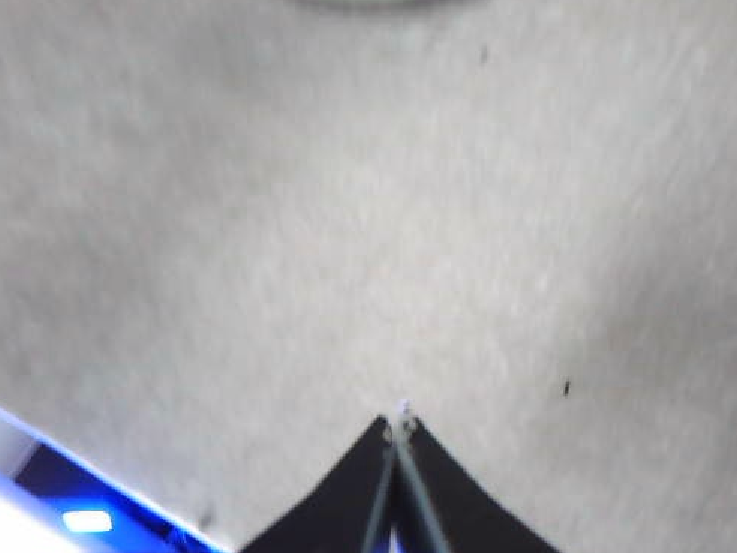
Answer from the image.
> I'm trying to figure out how much farther back the point at x=572, y=382 is than the point at x=454, y=531. Any idea in centimeters? Tell me briefly.
Approximately 20.9 cm.
> I'm trying to figure out how much farther back the point at x=93, y=108 is than the point at x=613, y=451. Any idea in centimeters? Tell me briefly.
Approximately 4.5 cm.
> In this picture, how far from the camera is the point at x=394, y=261 in centimeters? Tell me briefly.
Roughly 31.0 cm from the viewpoint.
